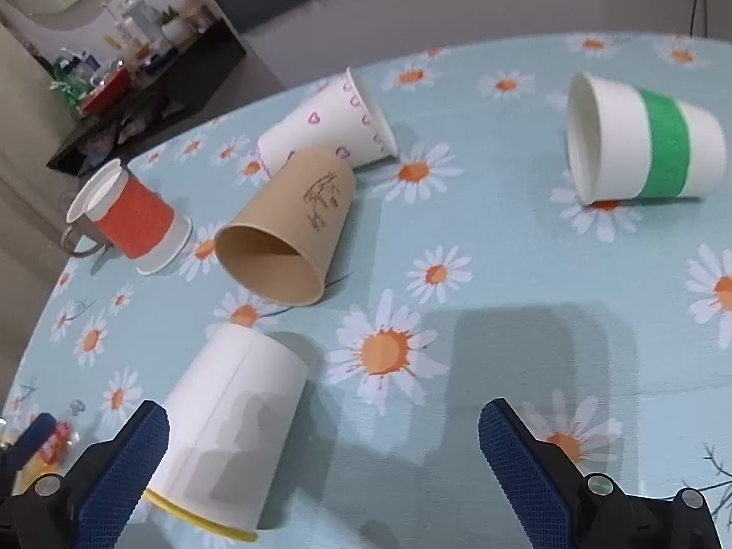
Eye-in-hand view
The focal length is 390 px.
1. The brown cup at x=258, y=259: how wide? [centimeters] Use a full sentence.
A gripper closing on the brown cup at x=258, y=259 needs an opening of about 5.7 centimeters.
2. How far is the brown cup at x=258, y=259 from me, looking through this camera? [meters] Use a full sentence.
Measured from the camera, the brown cup at x=258, y=259 is 0.257 meters away.
